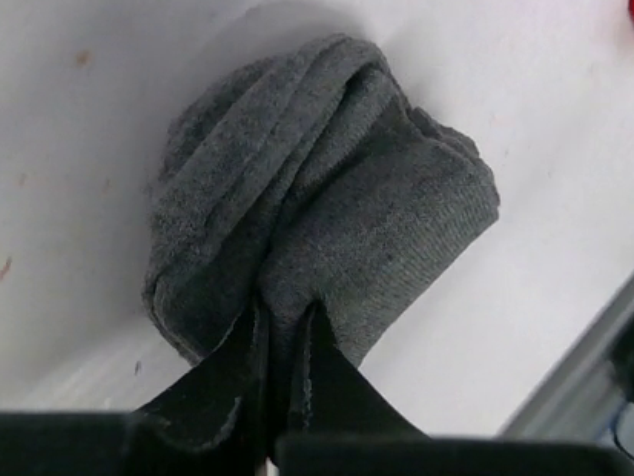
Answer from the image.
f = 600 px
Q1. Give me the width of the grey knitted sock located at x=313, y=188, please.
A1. That'd be about 84 millimeters.

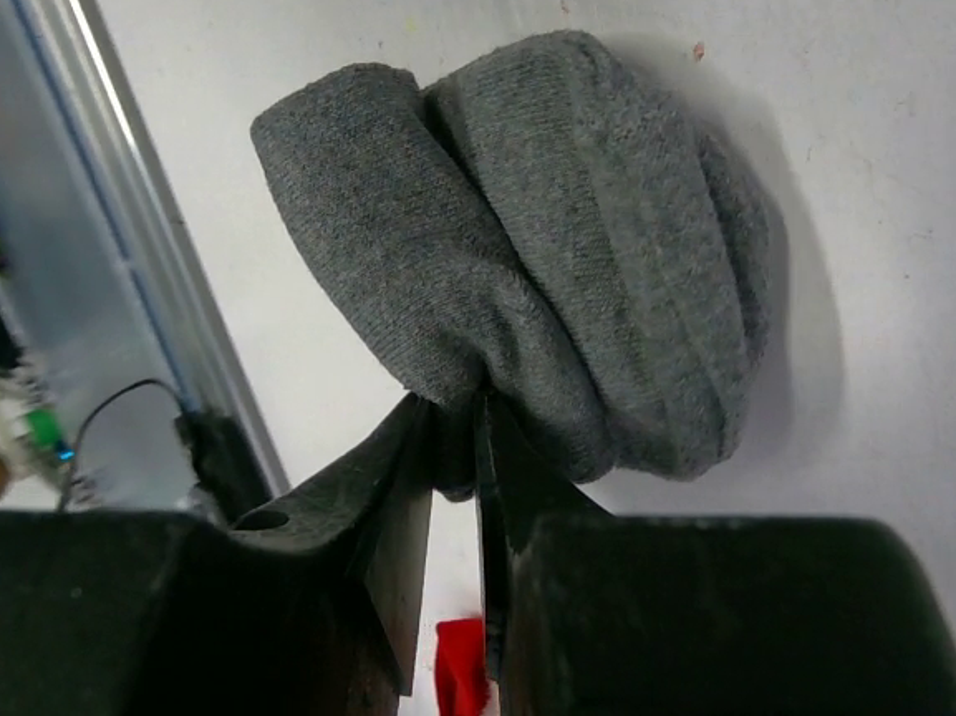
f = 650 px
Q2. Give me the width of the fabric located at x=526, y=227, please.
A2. That'd be about 73 millimeters.

